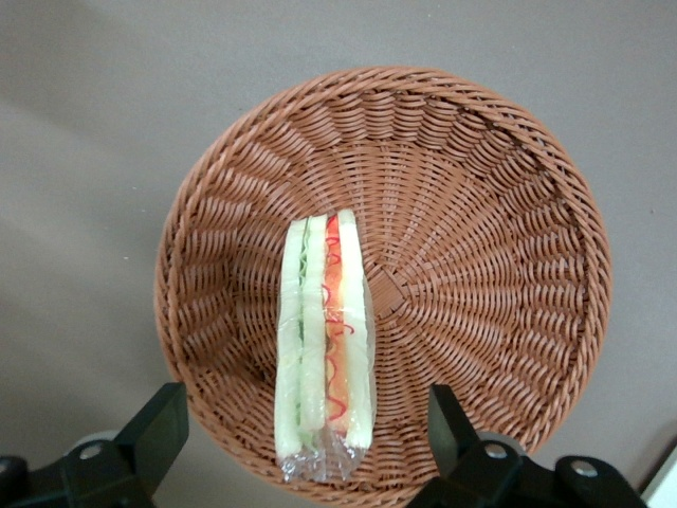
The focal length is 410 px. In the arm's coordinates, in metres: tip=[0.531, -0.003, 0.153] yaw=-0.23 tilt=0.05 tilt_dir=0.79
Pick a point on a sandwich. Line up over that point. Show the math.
Sandwich: at (323, 339)
Spot straight below the gripper: (315, 343)
Error right in the image ≈ 0.004 m
Error up in the image ≈ 0.001 m
Image right, in the arm's axes = (cos(yaw), sin(yaw)) = (cos(-0.23), sin(-0.23)) = (0.974, -0.228)
Image up, in the arm's axes = (-sin(yaw), cos(yaw)) = (0.228, 0.974)
Move = error right × image right + error up × image up = 0.004 × (0.974, -0.228) + 0.001 × (0.228, 0.974) = (0.004, 0.000) m
Goal = tip + move = (0.531, -0.003) + (0.004, 0.000) = (0.535, -0.003) m
Length of the move = √(0.004² + 0.000²) = 0.004 m
Lined up to begin with (within 0.02 m)? 0.004 < 0.02, so yes
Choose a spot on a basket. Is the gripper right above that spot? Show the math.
Basket: at (508, 254)
Spot straight below the gripper: (315, 343)
Error right in the image ≈ 0.139 m
Error up in the image ≈ 0.037 m
Image right, in the arm's axes = (cos(yaw), sin(yaw)) = (cos(-0.23), sin(-0.23)) = (0.974, -0.228)
Image up, in the arm's axes = (-sin(yaw), cos(yaw)) = (0.228, 0.974)
Move = error right × image right + error up × image up = 0.139 × (0.974, -0.228) + 0.037 × (0.228, 0.974) = (0.144, 0.004) m
Goal = tip + move = (0.531, -0.003) + (0.144, 0.004) = (0.675, 0.001) m
Length of the move = √(0.144² + 0.004²) = 0.144 m
Lined up (within 0.02 m)? 0.144 ≥ 0.02, so no
